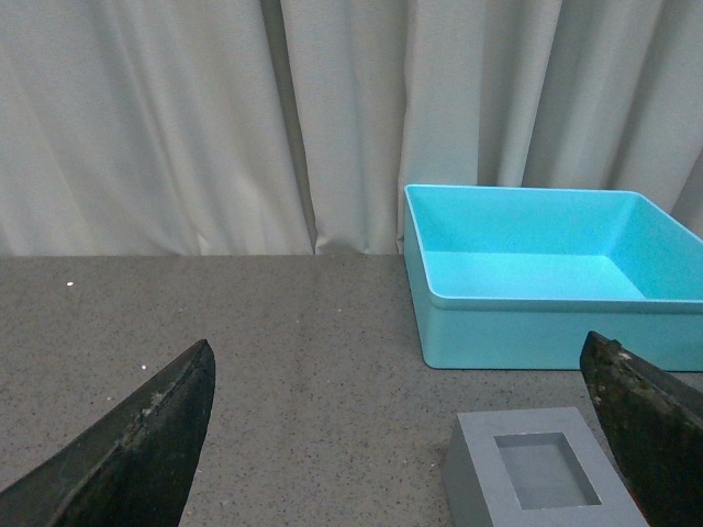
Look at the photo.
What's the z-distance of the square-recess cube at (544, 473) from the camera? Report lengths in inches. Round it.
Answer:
roughly 11 inches
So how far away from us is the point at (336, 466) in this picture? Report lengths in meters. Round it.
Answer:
roughly 0.36 meters
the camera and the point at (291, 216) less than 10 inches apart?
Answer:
no
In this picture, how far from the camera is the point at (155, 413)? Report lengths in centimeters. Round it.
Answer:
roughly 7 centimeters
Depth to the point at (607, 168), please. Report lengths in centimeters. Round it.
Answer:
roughly 62 centimeters
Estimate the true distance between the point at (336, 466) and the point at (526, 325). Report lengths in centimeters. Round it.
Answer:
roughly 21 centimeters
